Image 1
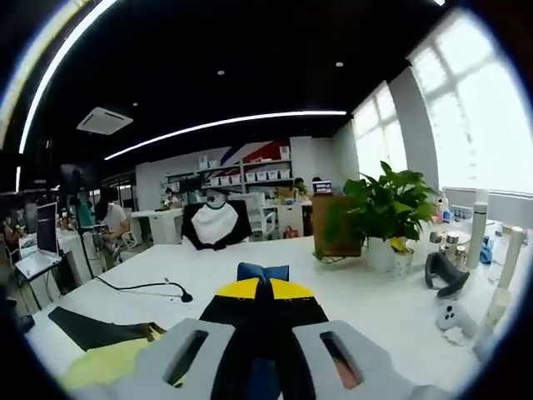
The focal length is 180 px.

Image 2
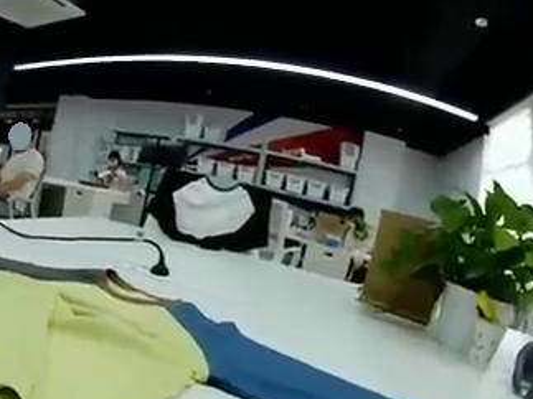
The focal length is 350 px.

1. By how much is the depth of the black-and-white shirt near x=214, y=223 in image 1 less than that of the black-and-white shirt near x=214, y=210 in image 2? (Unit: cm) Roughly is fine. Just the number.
21
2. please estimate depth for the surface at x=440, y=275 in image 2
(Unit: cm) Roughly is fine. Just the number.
71
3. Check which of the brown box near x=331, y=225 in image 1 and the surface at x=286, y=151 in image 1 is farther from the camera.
surface at x=286, y=151 in image 1
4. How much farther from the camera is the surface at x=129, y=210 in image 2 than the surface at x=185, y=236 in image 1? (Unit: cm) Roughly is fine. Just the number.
304
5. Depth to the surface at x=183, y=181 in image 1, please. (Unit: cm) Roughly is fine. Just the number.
374
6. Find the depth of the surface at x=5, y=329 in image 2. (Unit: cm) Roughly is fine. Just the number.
25
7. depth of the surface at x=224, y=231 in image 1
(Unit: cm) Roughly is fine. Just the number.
106
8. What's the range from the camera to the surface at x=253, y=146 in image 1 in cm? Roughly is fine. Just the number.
518
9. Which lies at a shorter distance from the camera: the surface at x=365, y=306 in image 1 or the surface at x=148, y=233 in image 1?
surface at x=365, y=306 in image 1
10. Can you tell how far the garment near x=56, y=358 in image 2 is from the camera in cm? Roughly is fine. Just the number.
24
